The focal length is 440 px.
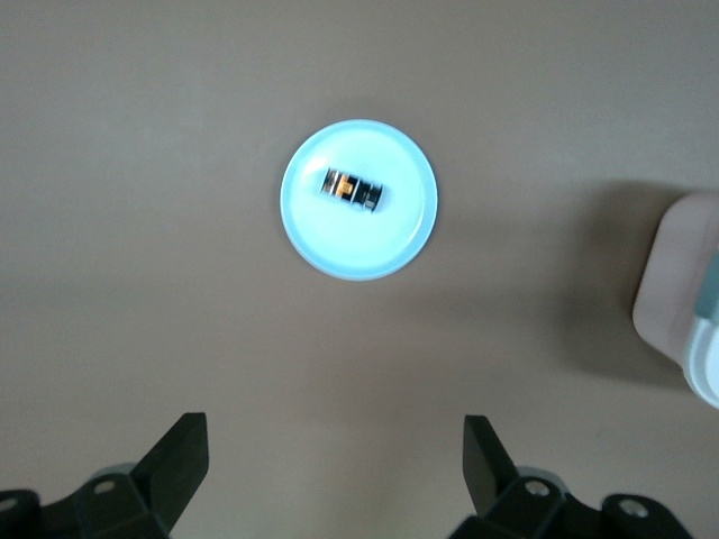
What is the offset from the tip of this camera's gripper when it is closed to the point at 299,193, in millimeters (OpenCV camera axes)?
(-65, -158, 354)

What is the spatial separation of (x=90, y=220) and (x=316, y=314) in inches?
11.87

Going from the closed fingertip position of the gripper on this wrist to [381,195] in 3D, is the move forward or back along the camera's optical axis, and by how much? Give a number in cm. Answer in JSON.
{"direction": "forward", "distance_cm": 35.6}

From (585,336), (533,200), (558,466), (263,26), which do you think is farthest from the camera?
(558,466)

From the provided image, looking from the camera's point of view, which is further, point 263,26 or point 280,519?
point 280,519

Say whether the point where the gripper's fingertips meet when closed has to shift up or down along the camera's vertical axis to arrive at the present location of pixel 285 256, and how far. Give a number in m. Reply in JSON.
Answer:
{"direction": "up", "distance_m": 0.084}

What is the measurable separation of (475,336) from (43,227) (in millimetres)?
561

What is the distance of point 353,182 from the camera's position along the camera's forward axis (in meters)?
0.493

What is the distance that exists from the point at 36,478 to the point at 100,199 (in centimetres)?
41.1

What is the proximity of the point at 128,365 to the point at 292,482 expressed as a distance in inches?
10.84

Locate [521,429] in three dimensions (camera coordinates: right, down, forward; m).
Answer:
(0.218, 0.214, 0.596)

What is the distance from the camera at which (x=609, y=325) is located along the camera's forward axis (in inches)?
22.26

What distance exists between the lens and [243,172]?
1.713 ft

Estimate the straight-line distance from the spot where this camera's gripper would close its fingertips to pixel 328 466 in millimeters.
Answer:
489

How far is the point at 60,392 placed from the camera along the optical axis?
58.0 cm

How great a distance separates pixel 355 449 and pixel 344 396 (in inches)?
3.20

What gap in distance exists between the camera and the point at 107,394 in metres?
0.581

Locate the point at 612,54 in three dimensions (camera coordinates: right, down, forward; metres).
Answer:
(0.287, -0.253, 0.496)

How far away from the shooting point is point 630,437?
1.969 ft

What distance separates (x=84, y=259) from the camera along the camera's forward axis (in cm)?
54.2

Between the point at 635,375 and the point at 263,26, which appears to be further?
the point at 635,375

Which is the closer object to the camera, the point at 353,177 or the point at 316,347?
the point at 353,177

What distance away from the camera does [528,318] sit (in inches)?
22.15

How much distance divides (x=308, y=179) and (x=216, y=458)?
1.327 feet

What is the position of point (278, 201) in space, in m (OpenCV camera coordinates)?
(-0.104, -0.089, 0.530)

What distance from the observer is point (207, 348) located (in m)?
0.568

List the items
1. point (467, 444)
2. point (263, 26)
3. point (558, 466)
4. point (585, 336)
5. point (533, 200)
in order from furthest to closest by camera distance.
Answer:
point (558, 466)
point (585, 336)
point (533, 200)
point (263, 26)
point (467, 444)
